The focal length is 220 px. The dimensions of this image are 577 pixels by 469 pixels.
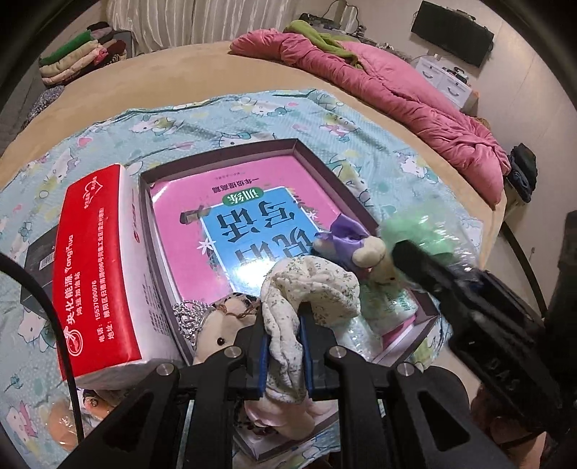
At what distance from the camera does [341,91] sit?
1.912 ft

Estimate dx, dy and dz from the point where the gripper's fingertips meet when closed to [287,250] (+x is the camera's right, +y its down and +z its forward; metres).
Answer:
(0.001, -0.037, 0.095)

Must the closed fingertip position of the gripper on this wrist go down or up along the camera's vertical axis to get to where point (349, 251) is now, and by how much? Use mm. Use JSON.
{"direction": "up", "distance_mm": 36}

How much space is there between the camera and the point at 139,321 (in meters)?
0.100

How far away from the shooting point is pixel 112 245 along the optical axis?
0.112 metres

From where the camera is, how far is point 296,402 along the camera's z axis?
84mm

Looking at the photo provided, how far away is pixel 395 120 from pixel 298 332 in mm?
712

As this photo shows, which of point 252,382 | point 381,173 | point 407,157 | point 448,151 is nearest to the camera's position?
point 252,382

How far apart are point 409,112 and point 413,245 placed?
63.5 cm

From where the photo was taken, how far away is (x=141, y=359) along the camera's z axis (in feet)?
0.286

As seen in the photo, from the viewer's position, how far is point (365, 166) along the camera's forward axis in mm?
333

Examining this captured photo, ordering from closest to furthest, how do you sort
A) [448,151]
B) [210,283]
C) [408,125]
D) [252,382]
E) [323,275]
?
[252,382]
[323,275]
[210,283]
[448,151]
[408,125]

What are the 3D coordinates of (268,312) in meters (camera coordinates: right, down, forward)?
(-0.008, 0.027, 0.097)

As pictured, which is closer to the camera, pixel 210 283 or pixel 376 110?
pixel 210 283

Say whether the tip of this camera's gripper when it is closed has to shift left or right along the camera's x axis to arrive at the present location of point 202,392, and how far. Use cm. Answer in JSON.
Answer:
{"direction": "left", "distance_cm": 2.6}

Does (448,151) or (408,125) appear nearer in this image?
(448,151)

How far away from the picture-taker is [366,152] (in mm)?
359

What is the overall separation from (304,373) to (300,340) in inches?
0.62

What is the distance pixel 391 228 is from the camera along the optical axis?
133 mm

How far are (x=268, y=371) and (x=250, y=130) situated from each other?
0.372 metres

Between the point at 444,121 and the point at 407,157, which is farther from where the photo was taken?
the point at 444,121

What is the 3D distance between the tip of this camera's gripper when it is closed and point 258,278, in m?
0.078

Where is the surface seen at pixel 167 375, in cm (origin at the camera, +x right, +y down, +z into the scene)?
(-4.1, 4.3, 6.0)

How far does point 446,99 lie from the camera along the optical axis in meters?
0.559

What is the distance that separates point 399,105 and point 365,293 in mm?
632

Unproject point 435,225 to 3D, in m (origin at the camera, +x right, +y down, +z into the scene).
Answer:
(0.092, -0.016, 0.113)

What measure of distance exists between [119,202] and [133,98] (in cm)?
51.8
